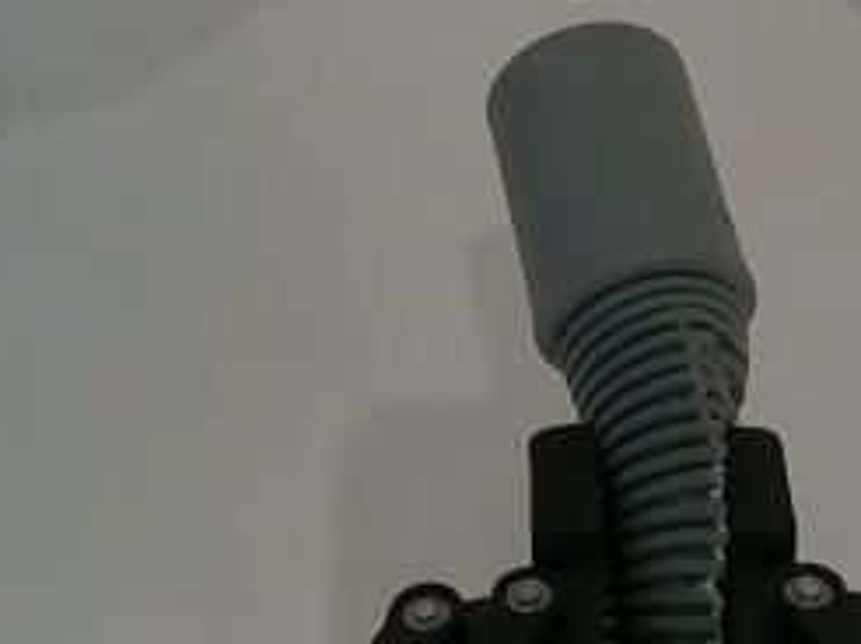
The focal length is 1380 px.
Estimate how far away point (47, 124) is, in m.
0.312
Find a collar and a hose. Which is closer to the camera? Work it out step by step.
Collar: pixel (603, 169), depth ≈ 18.2 cm
Hose: pixel (670, 484), depth ≈ 16.1 cm
Comparison: 16.1 < 18.2
Closer: hose
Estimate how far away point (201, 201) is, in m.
0.302
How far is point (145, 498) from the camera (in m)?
0.255
